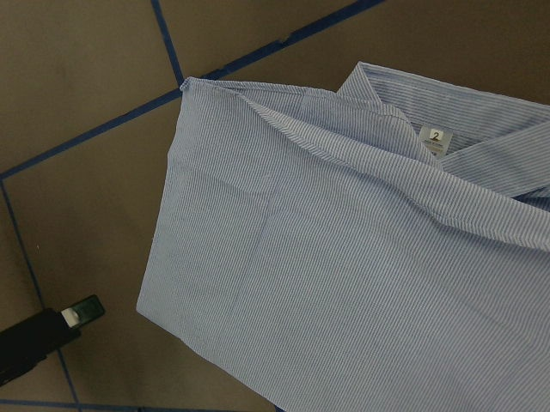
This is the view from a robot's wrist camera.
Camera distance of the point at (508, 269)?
About 33.1 centimetres
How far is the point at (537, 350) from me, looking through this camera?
About 32.7 centimetres
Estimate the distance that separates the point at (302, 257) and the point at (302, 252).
About 0.5 centimetres
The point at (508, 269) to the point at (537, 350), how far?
About 7.1 centimetres
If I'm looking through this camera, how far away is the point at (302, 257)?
About 40.1 centimetres
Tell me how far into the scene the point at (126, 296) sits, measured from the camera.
About 54.9 centimetres
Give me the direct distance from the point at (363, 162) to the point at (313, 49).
About 11.4 centimetres
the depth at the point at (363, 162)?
About 35.7 centimetres
